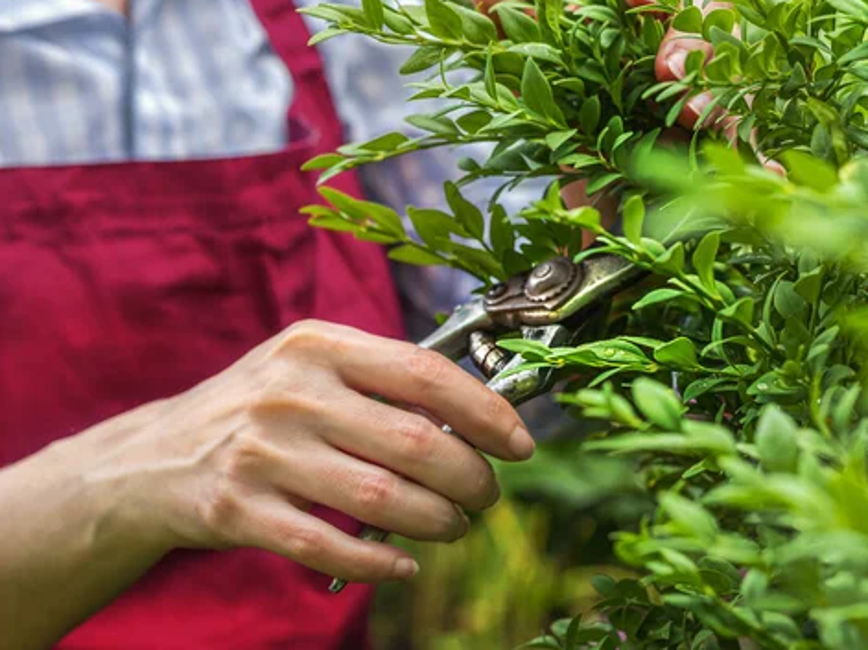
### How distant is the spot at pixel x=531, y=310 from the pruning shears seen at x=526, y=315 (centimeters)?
0.5cm

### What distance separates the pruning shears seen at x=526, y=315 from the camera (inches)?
27.1in

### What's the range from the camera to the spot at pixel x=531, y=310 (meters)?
0.684m

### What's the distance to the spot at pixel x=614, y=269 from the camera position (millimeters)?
680mm

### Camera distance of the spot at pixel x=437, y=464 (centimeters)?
72.3cm

